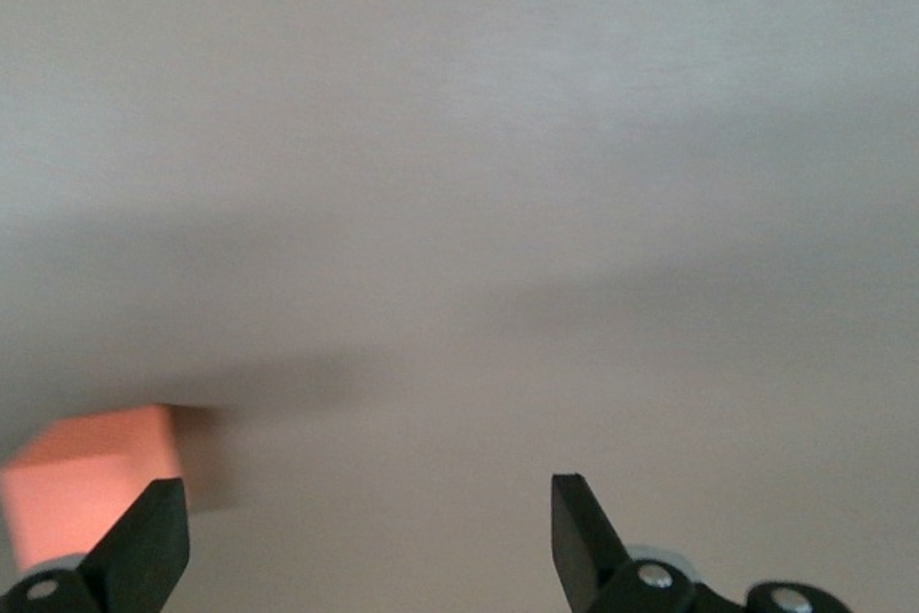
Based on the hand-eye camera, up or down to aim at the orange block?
Camera frame says down.

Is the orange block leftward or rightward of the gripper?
That's left.

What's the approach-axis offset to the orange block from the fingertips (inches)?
Something like 4.4 in.

